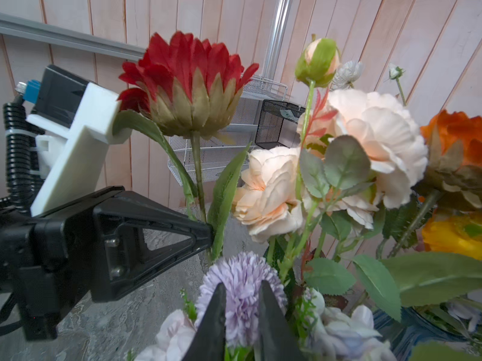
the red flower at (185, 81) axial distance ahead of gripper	75 mm
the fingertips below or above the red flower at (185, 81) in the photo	below
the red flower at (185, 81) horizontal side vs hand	left
